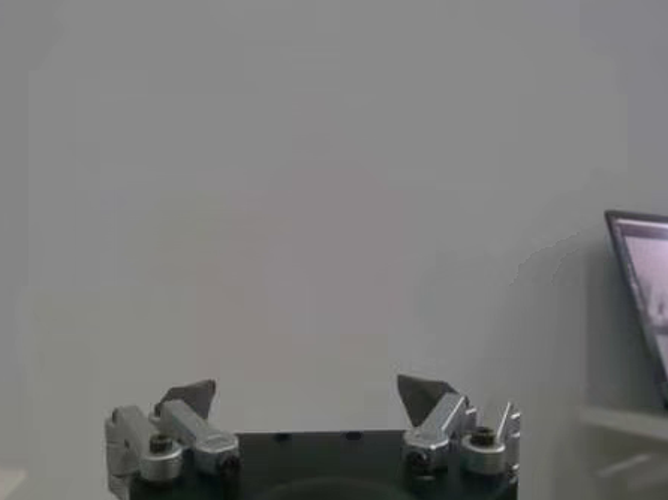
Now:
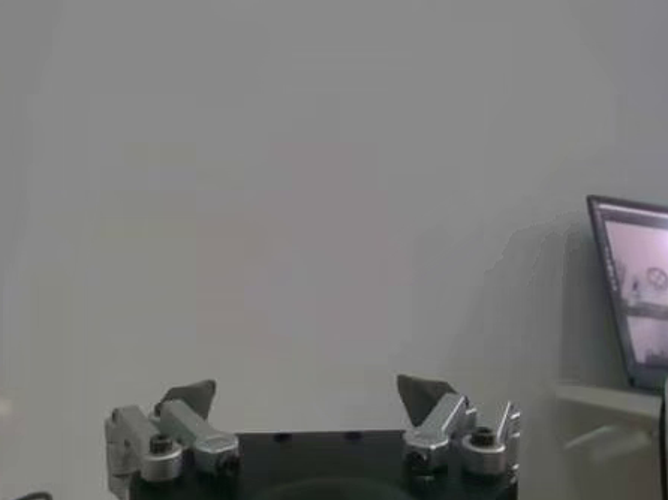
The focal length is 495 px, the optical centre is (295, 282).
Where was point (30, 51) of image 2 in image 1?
[34, 93]
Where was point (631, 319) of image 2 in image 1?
[660, 338]
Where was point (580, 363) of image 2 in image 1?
[607, 383]
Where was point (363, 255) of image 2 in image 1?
[378, 283]
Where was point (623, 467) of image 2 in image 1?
[660, 492]
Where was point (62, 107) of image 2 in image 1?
[67, 147]
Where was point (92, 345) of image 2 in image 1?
[105, 388]
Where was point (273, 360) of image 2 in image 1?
[291, 395]
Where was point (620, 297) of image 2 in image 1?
[647, 315]
